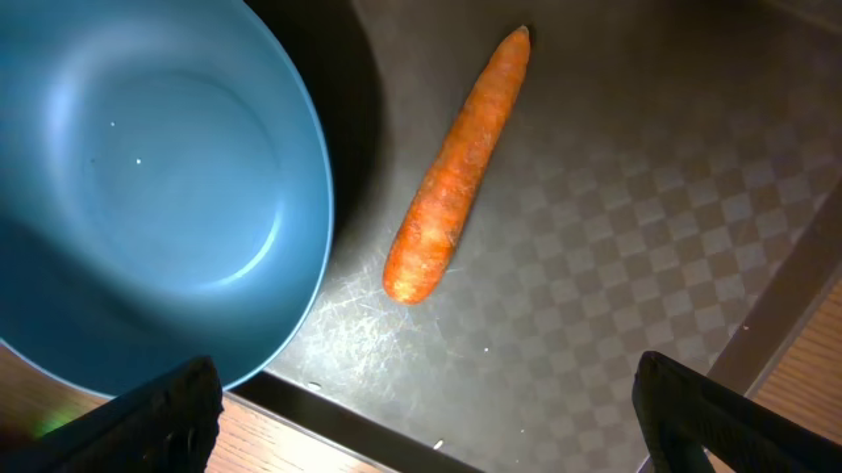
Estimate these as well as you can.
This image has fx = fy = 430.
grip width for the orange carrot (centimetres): 2.1
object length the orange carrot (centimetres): 13.5
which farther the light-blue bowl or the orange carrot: light-blue bowl
